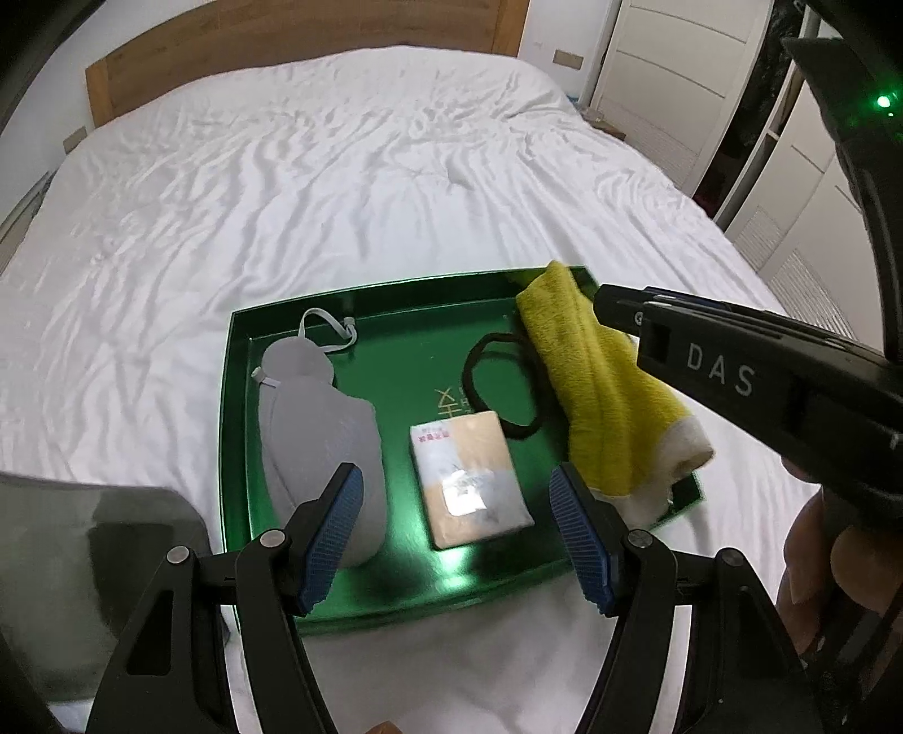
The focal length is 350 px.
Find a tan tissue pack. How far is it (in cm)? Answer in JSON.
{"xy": [472, 477], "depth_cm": 19.0}
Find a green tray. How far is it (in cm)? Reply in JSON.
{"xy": [407, 339], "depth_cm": 25.8}
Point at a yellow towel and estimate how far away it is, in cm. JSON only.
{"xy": [599, 390], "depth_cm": 20.7}
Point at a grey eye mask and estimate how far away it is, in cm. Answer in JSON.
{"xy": [322, 435], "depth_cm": 17.0}
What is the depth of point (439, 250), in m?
0.313
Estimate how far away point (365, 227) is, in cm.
32.1
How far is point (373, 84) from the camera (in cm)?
61.6
